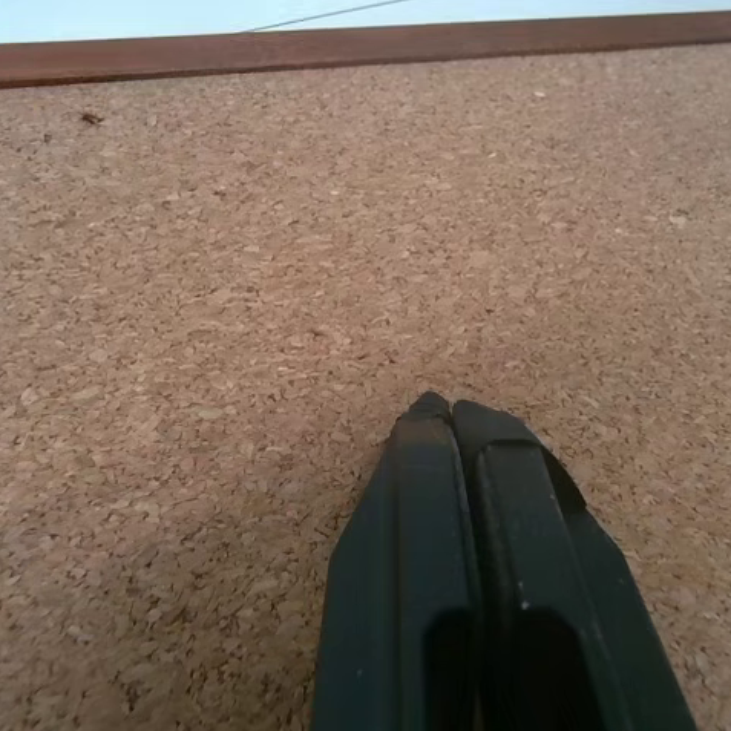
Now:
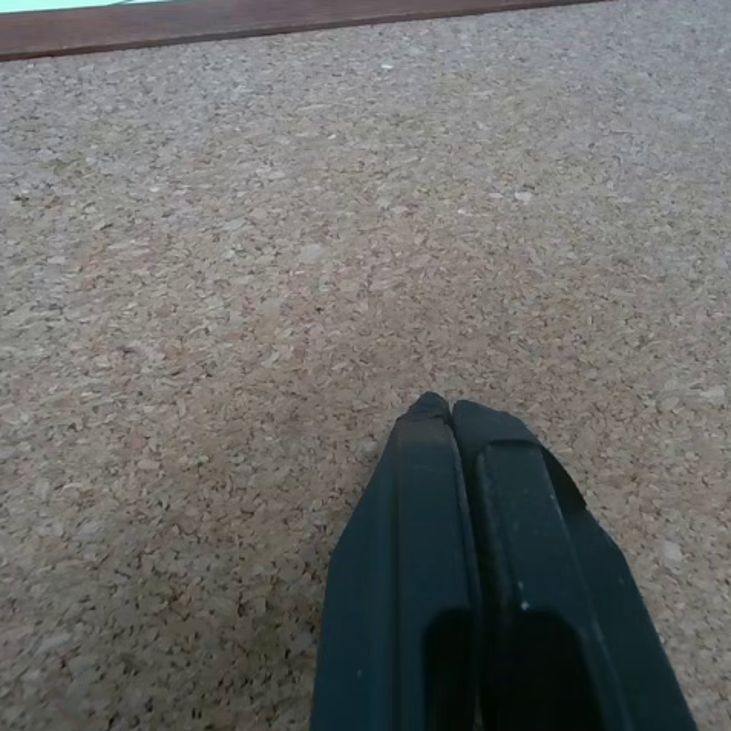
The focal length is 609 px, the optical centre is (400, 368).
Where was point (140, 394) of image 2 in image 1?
[329, 373]
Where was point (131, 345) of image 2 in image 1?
[319, 329]
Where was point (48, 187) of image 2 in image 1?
[241, 184]
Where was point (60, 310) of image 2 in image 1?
[256, 292]
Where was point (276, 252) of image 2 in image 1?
[447, 255]
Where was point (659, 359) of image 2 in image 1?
out of view
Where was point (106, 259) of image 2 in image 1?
[294, 251]
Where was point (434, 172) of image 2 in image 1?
[590, 192]
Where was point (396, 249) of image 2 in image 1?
[558, 260]
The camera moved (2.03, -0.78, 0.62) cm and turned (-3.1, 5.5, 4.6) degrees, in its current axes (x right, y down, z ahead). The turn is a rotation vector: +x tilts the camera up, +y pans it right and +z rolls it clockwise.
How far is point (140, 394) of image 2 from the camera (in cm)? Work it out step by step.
In image 1: (329, 373)
Lens distortion: small
Without the rotation = (329, 373) rotated by (3.1, -5.5, -4.6) degrees = (268, 348)
Disparity in x = 268 − 140 = 128 px
Pixels from centre = 268 − 400 = -132 px
Depth = (focal length × move right − pixels from centre × move ahead) ÷ disparity = (609 × 2.03 − (-132) × 0.62) ÷ 128 = (1236.27 − (-81.84)) ÷ 128 = 1318.11 ÷ 128 = 10.3 cm
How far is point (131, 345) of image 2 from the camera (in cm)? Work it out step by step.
In image 1: (319, 329)
Lens distortion: small
Without the rotation = (319, 329) rotated by (3.1, -5.5, -4.6) degrees = (254, 304)
Disparity in x = 254 − 131 = 123 px
Pixels from centre = 254 − 400 = -146 px
Depth = (focal length × move right − pixels from centre × move ahead) ÷ disparity = (609 × 2.03 − (-146) × 0.62) ÷ 123 = (1236.27 − (-90.52)) ÷ 123 = 1326.79 ÷ 123 = 10.8 cm
